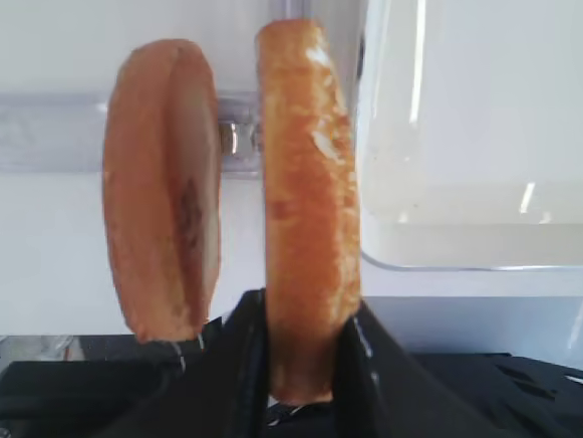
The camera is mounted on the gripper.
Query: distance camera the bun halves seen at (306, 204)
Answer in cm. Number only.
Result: 8.7
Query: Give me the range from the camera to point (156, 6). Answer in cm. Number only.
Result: 18.3
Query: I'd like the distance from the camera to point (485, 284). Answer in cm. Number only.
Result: 25.6
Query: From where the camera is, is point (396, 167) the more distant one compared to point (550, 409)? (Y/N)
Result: N
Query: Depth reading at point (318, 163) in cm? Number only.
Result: 8.7
